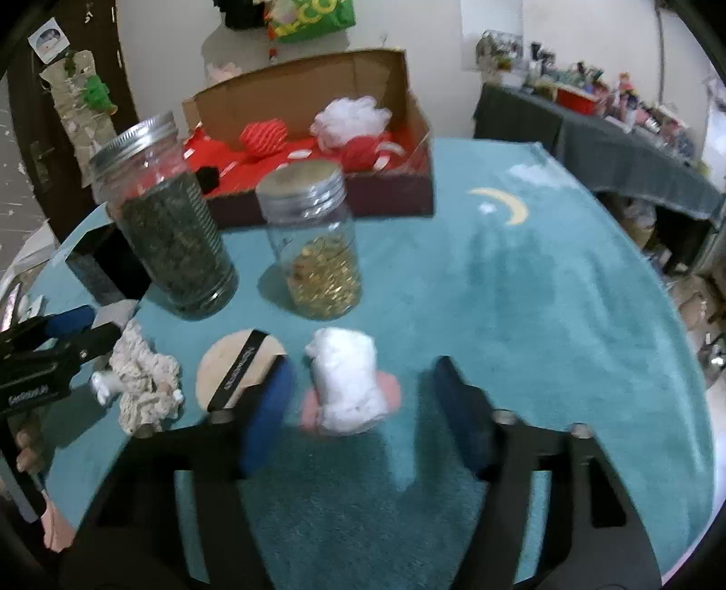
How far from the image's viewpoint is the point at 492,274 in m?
0.165

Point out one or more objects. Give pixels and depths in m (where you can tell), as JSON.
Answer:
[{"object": "dark side table", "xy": [635, 158]}, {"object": "tan powder puff", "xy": [240, 367], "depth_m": 0.124}]

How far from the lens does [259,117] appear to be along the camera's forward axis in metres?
0.371

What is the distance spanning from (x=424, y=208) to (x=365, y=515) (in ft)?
0.667

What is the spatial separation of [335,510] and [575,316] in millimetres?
164

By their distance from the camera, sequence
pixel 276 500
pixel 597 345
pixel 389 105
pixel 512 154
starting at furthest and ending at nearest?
pixel 389 105 → pixel 512 154 → pixel 597 345 → pixel 276 500

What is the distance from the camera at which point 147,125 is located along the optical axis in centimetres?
8.6

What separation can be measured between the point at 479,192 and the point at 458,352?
17.9 cm

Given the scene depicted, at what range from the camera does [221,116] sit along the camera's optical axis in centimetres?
36.5

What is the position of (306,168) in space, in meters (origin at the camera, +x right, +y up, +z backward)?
(-0.025, 0.056, -0.119)

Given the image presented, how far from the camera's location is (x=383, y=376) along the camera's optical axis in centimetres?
12.8

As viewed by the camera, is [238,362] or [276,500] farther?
[238,362]

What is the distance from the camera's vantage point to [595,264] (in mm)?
159

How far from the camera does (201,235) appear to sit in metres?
0.141

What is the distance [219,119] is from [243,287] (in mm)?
378

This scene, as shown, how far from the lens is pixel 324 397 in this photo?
0.109 metres

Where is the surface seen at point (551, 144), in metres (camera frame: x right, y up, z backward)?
(0.474, 0.359, -0.504)

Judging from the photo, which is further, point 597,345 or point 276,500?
point 597,345
